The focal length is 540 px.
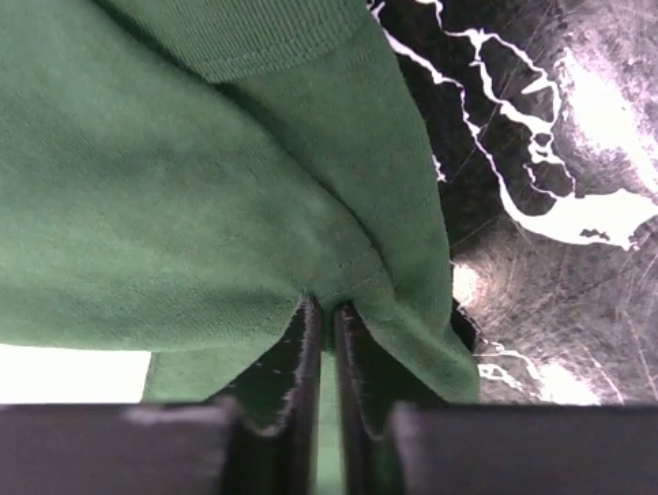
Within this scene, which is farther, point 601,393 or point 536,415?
point 601,393

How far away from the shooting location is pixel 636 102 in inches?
4.16

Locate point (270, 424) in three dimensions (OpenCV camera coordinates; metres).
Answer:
(-0.007, 0.022, 0.067)

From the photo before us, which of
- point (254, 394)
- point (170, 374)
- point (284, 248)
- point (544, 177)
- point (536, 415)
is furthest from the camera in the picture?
point (170, 374)

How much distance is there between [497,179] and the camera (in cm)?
12.2

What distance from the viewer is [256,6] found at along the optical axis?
0.346 feet

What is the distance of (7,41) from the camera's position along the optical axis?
12.2 centimetres

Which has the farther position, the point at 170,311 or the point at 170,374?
the point at 170,374

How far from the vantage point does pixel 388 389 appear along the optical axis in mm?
85

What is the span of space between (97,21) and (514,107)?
0.090 meters

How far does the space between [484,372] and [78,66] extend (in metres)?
0.133

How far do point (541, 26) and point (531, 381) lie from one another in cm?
9.7

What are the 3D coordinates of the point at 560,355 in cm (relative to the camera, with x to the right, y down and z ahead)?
(6.3, 2.9, 14.5)

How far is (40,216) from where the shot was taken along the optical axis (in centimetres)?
14.0

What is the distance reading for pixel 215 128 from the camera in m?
0.123

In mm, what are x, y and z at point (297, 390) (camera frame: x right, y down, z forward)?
(-5, 24, 89)

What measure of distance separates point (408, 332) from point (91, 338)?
0.101m

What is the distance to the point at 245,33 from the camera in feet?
0.360

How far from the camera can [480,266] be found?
0.136m

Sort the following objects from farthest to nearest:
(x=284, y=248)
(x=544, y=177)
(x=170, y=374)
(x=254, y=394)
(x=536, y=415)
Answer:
(x=170, y=374), (x=284, y=248), (x=544, y=177), (x=254, y=394), (x=536, y=415)

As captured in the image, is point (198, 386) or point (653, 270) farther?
point (198, 386)

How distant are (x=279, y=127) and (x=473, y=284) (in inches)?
2.51
